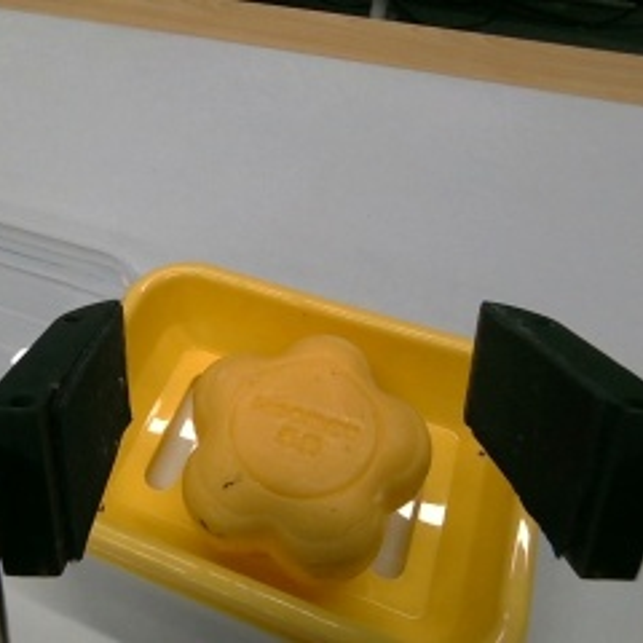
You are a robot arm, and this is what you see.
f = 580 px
the orange flower-shaped soap depth estimate ... 14.1 cm.
range to the yellow soap dish ... 14.1 cm.
estimated width of the orange flower-shaped soap ... 6.1 cm.
spatial distance the orange flower-shaped soap at (306, 448) to the yellow soap dish at (486, 574) ... 5.3 cm.
